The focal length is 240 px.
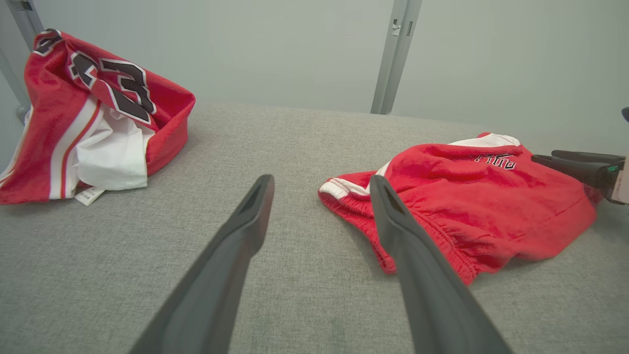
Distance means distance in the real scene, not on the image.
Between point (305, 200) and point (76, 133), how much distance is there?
0.210m

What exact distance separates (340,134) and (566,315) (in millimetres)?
273

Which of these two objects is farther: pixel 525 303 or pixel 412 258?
pixel 525 303

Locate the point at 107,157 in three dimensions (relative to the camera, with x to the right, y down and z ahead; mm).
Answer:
(-183, -11, 206)

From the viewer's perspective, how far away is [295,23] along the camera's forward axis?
1.934 feet

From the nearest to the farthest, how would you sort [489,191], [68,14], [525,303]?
[525,303]
[489,191]
[68,14]

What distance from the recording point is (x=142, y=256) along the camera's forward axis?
0.176 meters

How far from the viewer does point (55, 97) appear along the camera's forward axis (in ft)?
0.606

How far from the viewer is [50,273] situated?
15.9 cm

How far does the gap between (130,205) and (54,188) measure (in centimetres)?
6.8

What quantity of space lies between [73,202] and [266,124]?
0.221 meters

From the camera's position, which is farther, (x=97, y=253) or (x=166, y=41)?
(x=166, y=41)

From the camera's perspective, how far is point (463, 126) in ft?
1.289

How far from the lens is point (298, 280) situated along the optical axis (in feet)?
0.563

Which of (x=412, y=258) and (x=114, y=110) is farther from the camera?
(x=114, y=110)

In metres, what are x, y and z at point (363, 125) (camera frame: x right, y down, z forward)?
(0.075, -0.066, 0.358)

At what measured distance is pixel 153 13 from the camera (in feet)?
1.820

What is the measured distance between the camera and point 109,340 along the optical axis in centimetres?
13.6

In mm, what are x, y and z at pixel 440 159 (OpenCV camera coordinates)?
(134, -11, 252)

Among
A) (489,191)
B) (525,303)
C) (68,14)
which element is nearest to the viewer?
(525,303)

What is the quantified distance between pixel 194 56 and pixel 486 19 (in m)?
0.750

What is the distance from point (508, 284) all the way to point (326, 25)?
626mm

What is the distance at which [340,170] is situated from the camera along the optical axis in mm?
267
